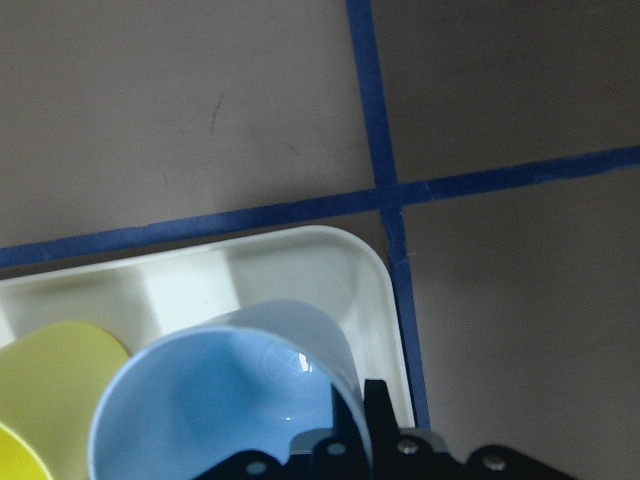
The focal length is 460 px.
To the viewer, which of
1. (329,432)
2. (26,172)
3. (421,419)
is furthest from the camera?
(421,419)

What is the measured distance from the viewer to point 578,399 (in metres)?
0.235

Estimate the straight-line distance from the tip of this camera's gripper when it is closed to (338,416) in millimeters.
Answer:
30

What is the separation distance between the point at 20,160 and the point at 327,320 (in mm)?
160

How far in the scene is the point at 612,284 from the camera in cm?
21.8

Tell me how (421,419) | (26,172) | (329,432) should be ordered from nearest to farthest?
(329,432) < (26,172) < (421,419)

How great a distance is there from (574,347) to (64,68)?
270 mm

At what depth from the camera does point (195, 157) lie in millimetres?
211

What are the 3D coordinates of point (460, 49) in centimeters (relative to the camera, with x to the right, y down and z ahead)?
(5.8, -8.1, 19.4)

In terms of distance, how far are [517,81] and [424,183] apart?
5.7 centimetres

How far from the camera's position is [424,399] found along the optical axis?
0.785 feet

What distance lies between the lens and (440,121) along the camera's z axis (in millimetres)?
202

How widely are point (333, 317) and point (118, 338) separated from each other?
10.8 cm

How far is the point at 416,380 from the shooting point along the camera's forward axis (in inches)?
9.31

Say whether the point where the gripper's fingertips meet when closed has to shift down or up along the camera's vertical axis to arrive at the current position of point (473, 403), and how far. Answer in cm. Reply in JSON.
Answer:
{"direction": "down", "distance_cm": 2.6}

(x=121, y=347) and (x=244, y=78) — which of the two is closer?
(x=244, y=78)

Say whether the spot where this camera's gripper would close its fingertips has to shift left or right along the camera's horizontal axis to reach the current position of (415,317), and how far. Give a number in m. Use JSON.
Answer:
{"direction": "right", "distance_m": 0.033}

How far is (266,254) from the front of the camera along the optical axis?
0.713 feet

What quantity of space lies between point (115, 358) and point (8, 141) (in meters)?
0.112

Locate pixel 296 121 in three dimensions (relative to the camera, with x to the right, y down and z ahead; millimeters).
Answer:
(-12, -53, 205)

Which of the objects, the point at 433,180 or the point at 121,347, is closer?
the point at 433,180

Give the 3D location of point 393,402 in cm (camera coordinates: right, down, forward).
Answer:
(3.6, 8.1, 23.4)

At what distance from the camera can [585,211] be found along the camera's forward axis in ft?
0.688

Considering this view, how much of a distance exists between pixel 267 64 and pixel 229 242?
0.081 m

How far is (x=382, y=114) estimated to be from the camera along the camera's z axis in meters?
0.203

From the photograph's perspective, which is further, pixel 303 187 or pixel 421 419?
pixel 421 419

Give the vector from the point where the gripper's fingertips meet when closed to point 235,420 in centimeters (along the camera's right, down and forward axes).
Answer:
(-4.9, 1.7, 3.3)
